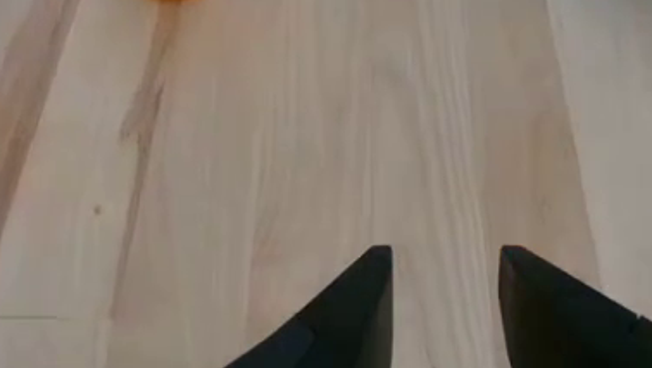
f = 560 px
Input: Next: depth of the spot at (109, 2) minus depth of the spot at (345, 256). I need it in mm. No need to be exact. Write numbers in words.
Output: fifty-seven millimetres
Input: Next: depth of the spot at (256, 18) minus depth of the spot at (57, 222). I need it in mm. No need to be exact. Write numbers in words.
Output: forty-eight millimetres
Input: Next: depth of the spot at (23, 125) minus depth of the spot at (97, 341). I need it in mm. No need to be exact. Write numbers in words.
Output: thirty-nine millimetres
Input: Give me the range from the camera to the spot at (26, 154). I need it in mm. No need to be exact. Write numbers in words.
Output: two hundred forty millimetres
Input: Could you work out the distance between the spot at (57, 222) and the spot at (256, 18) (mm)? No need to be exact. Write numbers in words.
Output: one hundred twenty-six millimetres
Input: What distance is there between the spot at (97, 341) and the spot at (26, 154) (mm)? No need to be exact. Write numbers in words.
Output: eighty-five millimetres
